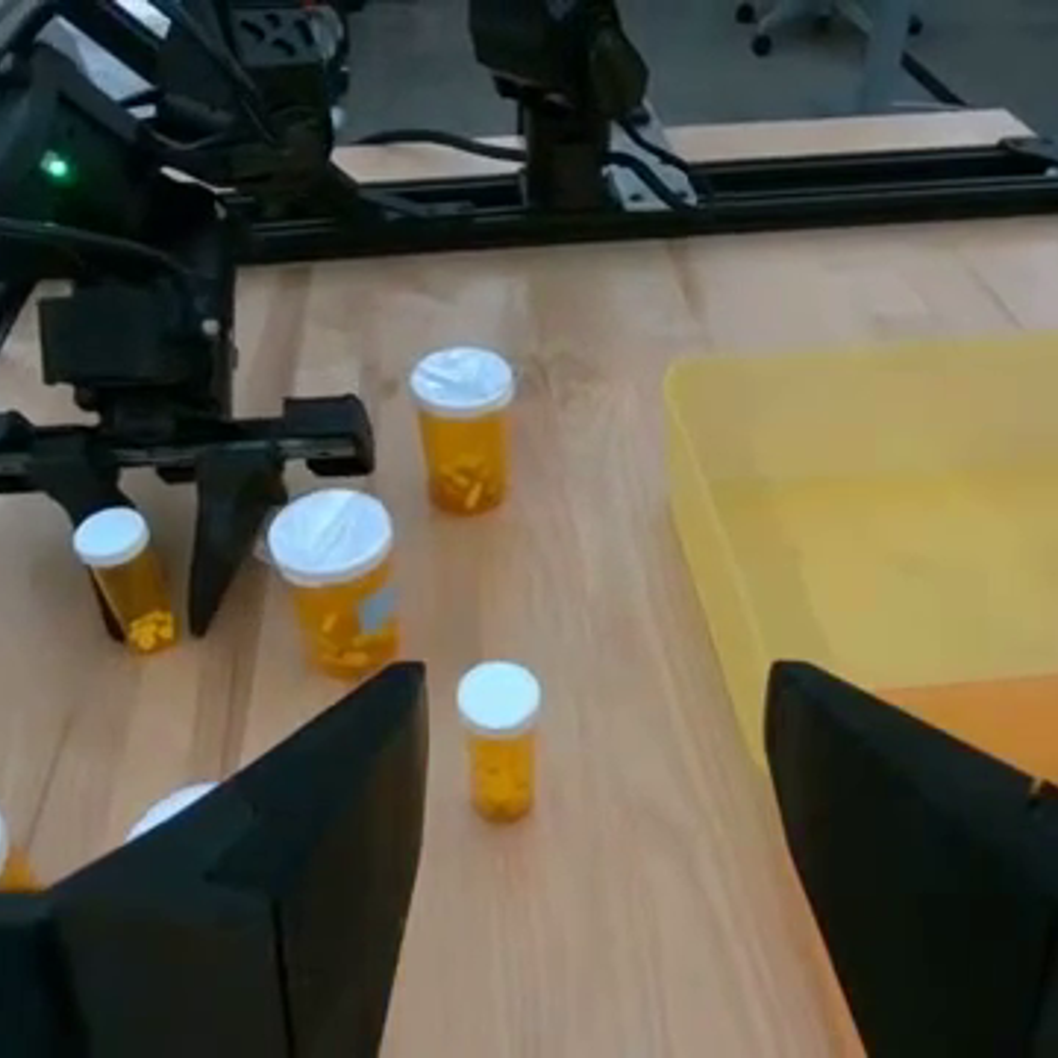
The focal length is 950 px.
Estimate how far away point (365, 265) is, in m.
0.626
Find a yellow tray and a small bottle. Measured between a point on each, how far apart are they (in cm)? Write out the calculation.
Yellow tray: at (1024, 504), depth ≈ 44.4 cm
Small bottle: at (456, 380), depth ≈ 41.7 cm
Difference in the image plane ≈ 27.0 cm
Depth difference = 44.4 − 41.7 = 2.7 cm
Distance = √(difference in the image plane² + depth difference²) = √(27.0² + 2.7²) = 27.1 cm
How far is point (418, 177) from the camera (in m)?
0.671
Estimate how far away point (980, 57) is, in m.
3.115
